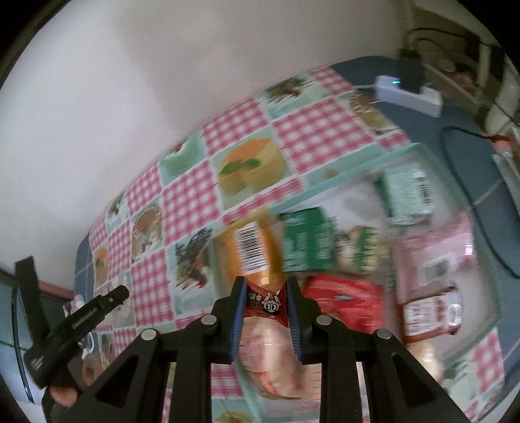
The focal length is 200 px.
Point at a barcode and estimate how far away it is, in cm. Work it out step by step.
Location: (252, 253)
Opposite edges: (245, 226), (256, 271)
Span in the image = sqrt((256 - 245)^2 + (271 - 226)^2) = 46 px
Actual span ≈ 4.7 cm
Depth = focal length * actual span / span in the image = 200 * 4.7 / 46 = 20.4 cm
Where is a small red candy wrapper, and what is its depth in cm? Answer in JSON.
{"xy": [264, 303], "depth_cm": 10.7}
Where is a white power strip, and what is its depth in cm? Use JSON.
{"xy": [389, 86], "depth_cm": 21.2}
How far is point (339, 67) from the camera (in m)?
0.299
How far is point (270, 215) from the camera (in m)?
0.221
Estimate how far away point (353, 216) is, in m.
0.208
